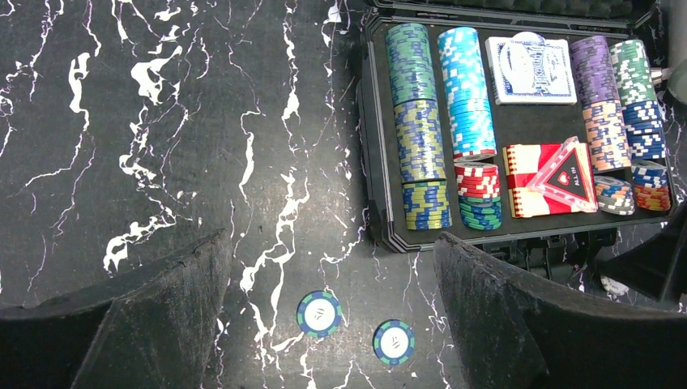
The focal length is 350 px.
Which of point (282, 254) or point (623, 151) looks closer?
point (282, 254)

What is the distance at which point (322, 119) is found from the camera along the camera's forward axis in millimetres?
335

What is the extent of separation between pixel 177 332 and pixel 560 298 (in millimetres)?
98

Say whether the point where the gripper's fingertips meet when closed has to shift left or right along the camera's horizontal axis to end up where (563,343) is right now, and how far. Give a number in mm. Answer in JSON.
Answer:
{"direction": "right", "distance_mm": 44}

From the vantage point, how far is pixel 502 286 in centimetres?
8.8

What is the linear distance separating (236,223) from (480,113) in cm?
23.1

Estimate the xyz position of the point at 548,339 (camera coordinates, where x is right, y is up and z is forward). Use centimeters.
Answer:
(4.2, -2.8, 6.9)

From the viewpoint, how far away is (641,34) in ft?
1.524

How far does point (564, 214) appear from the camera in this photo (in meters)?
0.328

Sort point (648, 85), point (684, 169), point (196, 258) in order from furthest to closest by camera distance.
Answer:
1. point (684, 169)
2. point (648, 85)
3. point (196, 258)

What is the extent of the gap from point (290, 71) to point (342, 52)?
5.8cm

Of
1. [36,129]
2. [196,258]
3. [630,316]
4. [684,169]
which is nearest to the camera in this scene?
[630,316]

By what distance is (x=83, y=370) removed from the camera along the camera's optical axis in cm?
6.3

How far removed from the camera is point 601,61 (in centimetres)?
34.2

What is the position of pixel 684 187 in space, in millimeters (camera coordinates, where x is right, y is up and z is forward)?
(450, 13, 449)

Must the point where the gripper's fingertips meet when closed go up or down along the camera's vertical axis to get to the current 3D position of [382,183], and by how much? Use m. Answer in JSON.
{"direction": "up", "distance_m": 0.030}

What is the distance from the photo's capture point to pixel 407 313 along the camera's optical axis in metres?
0.332

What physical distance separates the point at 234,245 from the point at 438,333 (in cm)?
21.0

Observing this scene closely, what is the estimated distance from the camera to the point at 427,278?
0.342 metres

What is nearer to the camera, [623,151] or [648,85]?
[623,151]

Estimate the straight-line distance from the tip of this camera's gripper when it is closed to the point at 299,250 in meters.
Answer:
0.170

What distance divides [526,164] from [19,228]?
1.378 ft

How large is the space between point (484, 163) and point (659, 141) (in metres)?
0.199

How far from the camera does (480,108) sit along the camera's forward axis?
11.77 inches

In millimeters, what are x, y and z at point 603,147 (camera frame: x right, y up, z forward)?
(260, 50, 337)

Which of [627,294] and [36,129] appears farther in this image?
[627,294]

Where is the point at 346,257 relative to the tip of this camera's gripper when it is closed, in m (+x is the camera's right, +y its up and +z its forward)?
(0.011, -0.037, 0.175)
